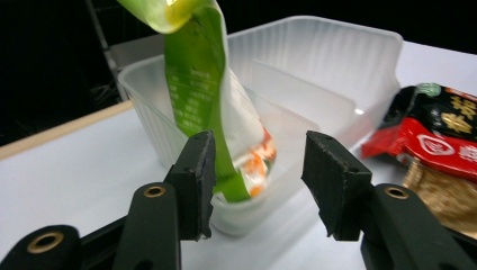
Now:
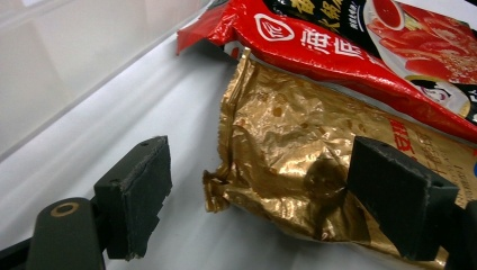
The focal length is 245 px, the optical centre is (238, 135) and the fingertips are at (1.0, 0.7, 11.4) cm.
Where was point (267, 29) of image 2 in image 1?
[429, 146]
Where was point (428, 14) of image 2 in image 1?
out of view
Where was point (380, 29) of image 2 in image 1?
out of view
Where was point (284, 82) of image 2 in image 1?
[448, 183]
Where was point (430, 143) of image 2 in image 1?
out of view
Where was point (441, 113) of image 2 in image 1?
out of view
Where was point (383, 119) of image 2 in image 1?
out of view
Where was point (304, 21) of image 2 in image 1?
[461, 139]
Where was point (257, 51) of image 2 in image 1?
[422, 160]
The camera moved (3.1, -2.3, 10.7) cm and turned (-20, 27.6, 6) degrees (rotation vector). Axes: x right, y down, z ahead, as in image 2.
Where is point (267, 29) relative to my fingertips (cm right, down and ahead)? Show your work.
Same point in image 1: (429, 146)
Lens distortion: small
Corrected for the turn = (429, 146) rotated by (20, -27.6, -6) degrees = (283, 52)
Shift in y = 52 − 29 = 23 px
Pixels from centre = 52 − 135 = -83 px
Depth = (focal length × move down − pixels from centre × move ahead) / shift = (245 × (-2.3) − (-83) × 10.7) / 23 = (-563.5 − (-888.1)) / 23 = 324.6 / 23 = 14.1 cm
Right of the camera = (x − centre x) × depth / focal length = (267 − 238) × 14.1 / 245 = 1.7 cm
Down from the camera = (y − centre y) × depth / focal length = (29 − 135) × 14.1 / 245 = -6.1 cm
Offset = (right, down, depth) − fingertips = (1.7, -6.1, 14.1) − (1.0, 0.7, 11.4) = (0.7, -6.8, 2.7) cm
Would the fingertips close on that exact spot? no
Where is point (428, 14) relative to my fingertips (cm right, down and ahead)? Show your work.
Same point in image 1: out of view, so can't triangulate
Depth by eye ≈ 20.5 cm
Right of the camera ≈ 16.0 cm
Down from the camera ≈ -10.3 cm
Offset = (right, down, depth) − fingertips = (16.0, -10.3, 20.5) − (1.0, 0.7, 11.4) = (15.0, -11.0, 9.1) cm
Would the fingertips close on that exact spot? no
